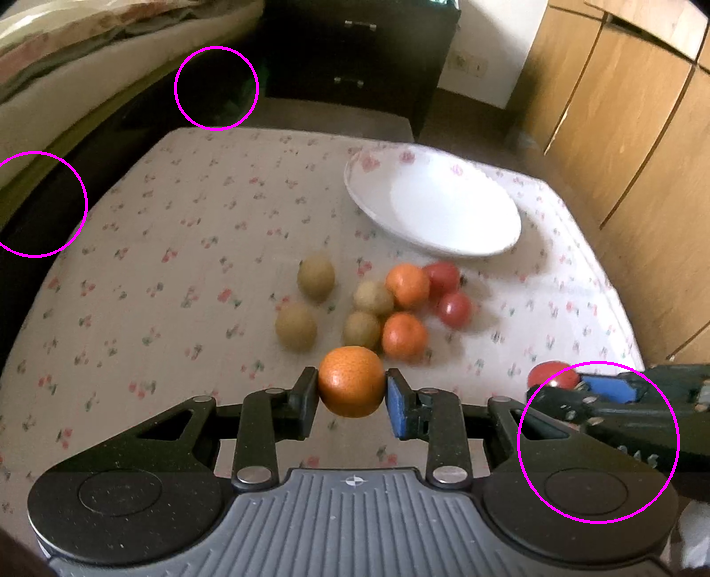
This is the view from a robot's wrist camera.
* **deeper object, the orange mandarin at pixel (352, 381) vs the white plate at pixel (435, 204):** the white plate
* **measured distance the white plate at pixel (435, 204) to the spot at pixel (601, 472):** 32.8 cm
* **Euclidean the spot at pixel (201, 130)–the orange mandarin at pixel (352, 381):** 42.4 cm
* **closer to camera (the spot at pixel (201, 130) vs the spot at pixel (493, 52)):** the spot at pixel (201, 130)
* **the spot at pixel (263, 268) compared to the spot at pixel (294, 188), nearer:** the spot at pixel (263, 268)
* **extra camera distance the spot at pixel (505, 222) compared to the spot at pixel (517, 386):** 8.6 cm
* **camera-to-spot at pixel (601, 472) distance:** 5.0 cm
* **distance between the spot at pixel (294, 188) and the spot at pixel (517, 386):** 28.1 cm
